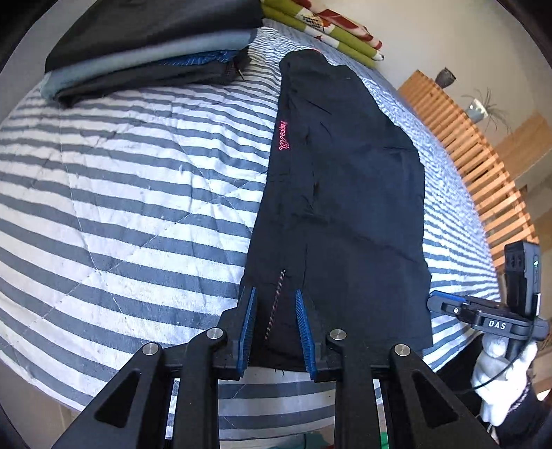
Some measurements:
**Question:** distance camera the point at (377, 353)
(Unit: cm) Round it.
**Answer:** 7 cm

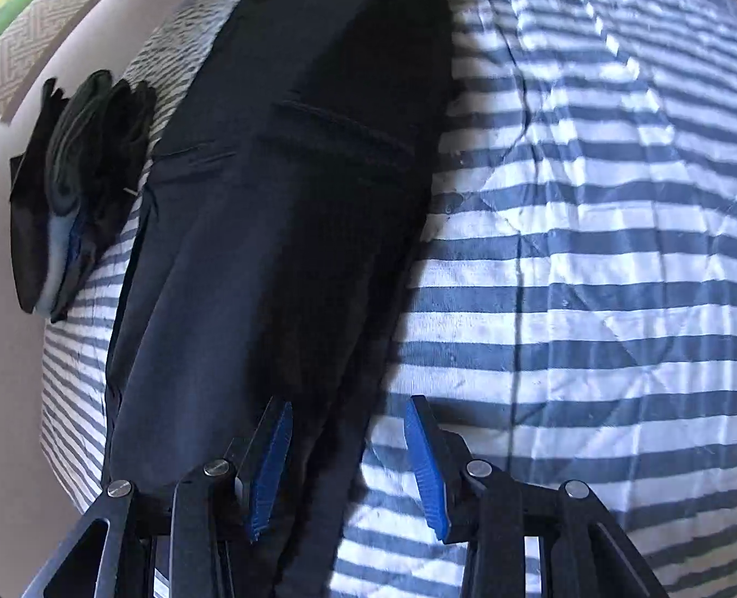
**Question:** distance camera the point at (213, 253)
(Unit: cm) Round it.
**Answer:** 12 cm

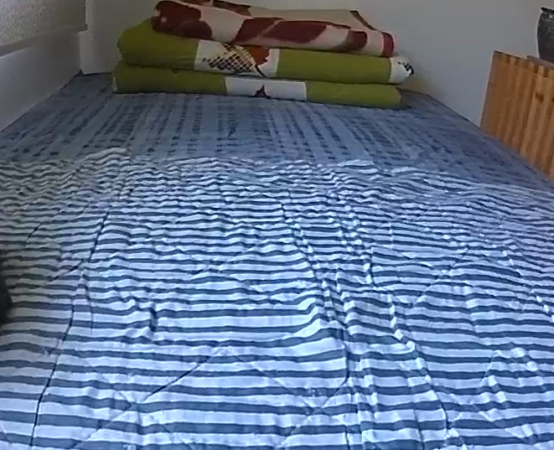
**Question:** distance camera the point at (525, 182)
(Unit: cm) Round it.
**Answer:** 122 cm

